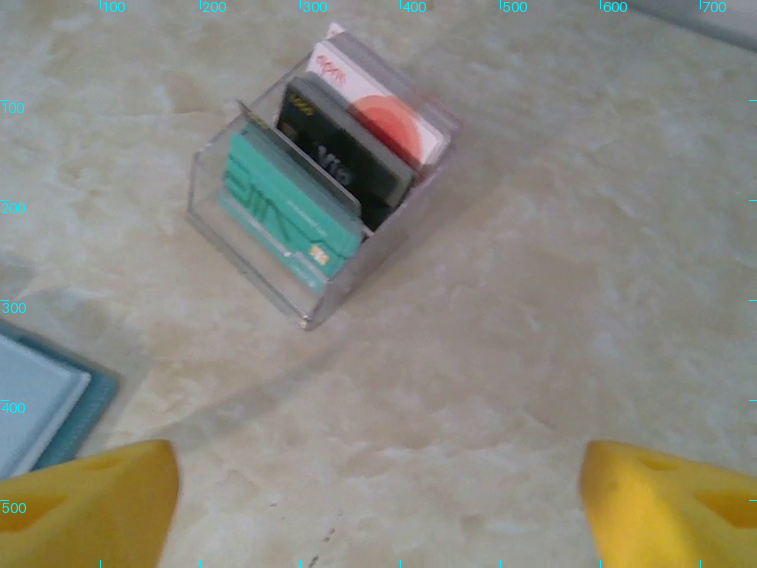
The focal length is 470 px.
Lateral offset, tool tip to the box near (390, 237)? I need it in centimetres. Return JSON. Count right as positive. {"right_cm": 0.7}
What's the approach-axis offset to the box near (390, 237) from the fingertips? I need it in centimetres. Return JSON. {"value_cm": 18.6}
